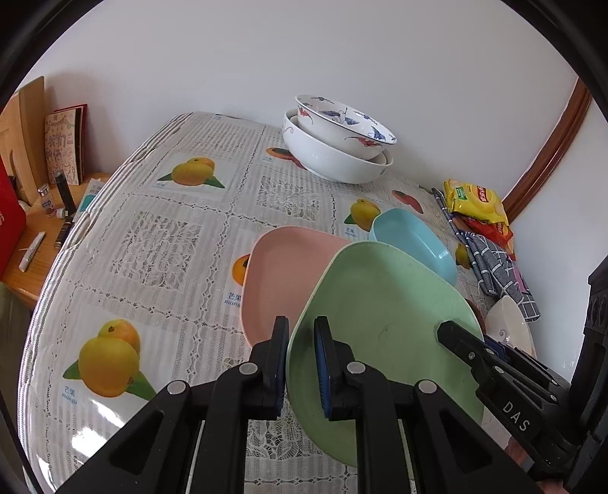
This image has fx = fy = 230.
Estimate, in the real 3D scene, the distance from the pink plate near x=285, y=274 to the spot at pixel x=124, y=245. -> The distance from the pink plate near x=285, y=274 to the spot at pixel x=124, y=245 is 160mm.
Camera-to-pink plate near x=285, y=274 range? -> The pink plate near x=285, y=274 has a depth from the camera of 202mm.
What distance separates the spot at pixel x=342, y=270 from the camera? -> The camera sees the spot at pixel x=342, y=270 at a depth of 152mm.
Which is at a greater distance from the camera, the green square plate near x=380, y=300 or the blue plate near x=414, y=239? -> From the camera's viewpoint, the farther of the green square plate near x=380, y=300 and the blue plate near x=414, y=239 is the blue plate.
